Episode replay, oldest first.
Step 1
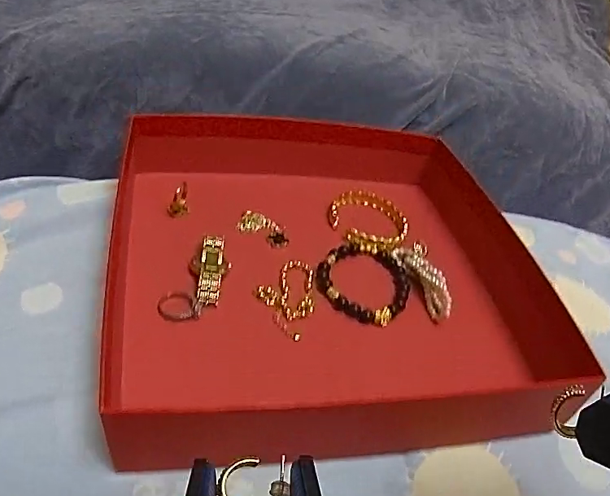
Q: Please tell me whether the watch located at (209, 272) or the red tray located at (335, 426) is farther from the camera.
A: the watch
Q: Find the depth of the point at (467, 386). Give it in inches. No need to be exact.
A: around 10 in
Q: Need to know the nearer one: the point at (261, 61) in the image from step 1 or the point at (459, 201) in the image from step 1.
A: the point at (459, 201) in the image from step 1
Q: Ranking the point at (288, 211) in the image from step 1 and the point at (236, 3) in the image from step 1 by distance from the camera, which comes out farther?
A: the point at (236, 3) in the image from step 1
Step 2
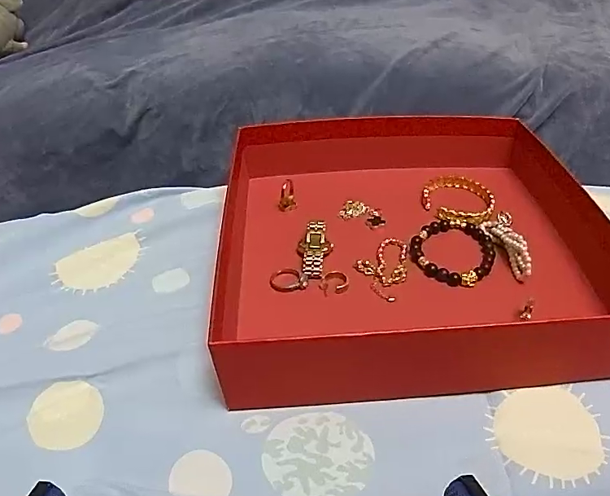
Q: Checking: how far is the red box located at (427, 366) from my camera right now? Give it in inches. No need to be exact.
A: around 9 in
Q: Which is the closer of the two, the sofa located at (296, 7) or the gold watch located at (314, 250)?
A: the gold watch
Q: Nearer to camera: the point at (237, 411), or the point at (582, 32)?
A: the point at (237, 411)
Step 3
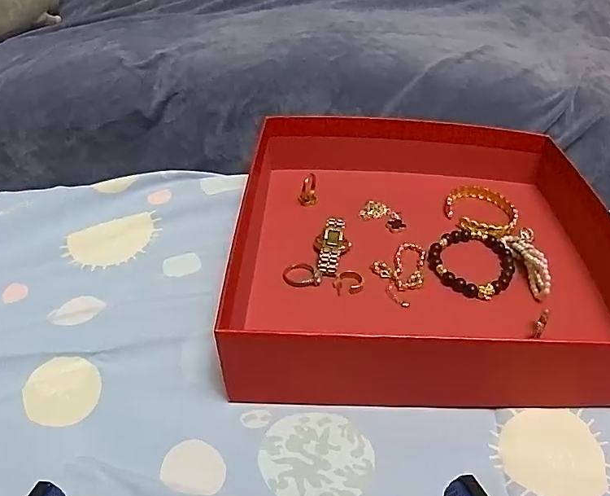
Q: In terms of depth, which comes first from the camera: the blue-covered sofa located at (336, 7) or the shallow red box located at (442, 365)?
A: the shallow red box
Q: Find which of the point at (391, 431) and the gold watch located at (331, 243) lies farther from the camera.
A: the gold watch located at (331, 243)
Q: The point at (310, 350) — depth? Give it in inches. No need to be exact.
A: around 8 in
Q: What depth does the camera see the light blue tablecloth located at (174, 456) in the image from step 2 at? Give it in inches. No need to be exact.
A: around 8 in
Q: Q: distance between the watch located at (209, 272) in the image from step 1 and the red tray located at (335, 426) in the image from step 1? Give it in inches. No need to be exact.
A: around 5 in
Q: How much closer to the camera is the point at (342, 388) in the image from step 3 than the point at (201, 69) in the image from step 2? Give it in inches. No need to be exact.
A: 22 in
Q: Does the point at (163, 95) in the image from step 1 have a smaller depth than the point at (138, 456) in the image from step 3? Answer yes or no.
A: no
